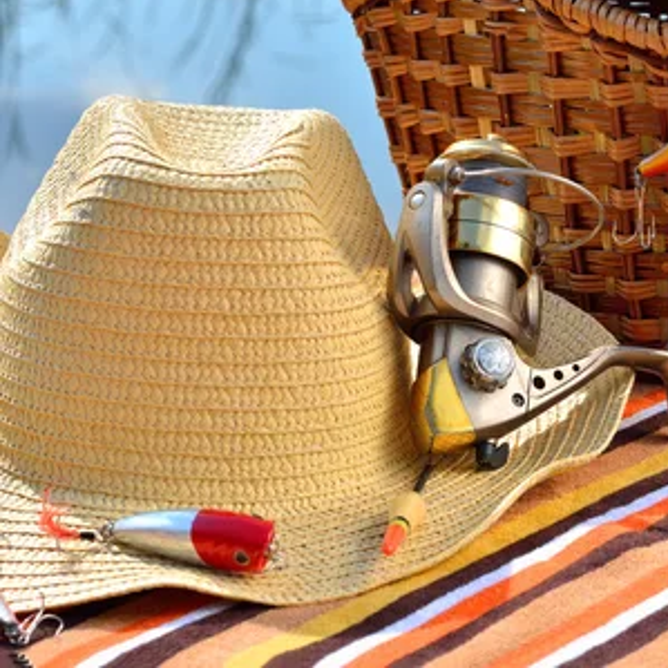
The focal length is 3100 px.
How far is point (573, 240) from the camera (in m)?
1.477
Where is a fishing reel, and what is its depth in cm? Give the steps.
Pixel: (494, 307)
Edge pixels: (427, 168), (546, 409)
Size in pixels = sqrt((546 - 427)^2 + (409 - 168)^2) = 269 px
Actual size ≈ 11.9 cm
Distance from the camera = focal length * actual size / size in pixels = 3100 * 11.9 / 269 = 137.1 cm
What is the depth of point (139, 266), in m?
1.337
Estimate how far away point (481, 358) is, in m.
1.355
